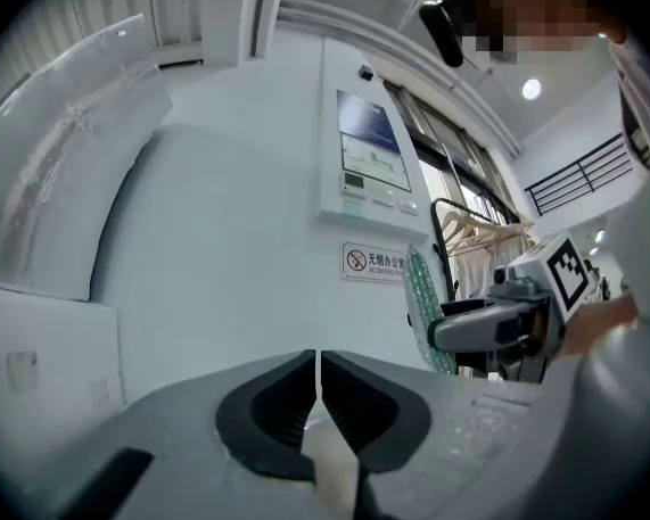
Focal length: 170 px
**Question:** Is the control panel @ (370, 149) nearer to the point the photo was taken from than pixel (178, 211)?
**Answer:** No

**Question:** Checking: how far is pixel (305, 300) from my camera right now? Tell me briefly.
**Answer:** 42.5 centimeters.

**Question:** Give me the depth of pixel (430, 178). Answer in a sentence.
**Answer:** The depth is 151.2 centimeters.

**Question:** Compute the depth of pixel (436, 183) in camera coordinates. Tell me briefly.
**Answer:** About 152.3 centimeters.

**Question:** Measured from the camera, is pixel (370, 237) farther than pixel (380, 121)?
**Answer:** No

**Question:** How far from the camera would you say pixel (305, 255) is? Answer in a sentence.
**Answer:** It's 45.9 centimeters away.

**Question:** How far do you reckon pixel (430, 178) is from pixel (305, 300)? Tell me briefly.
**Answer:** Close to 182.3 centimeters.

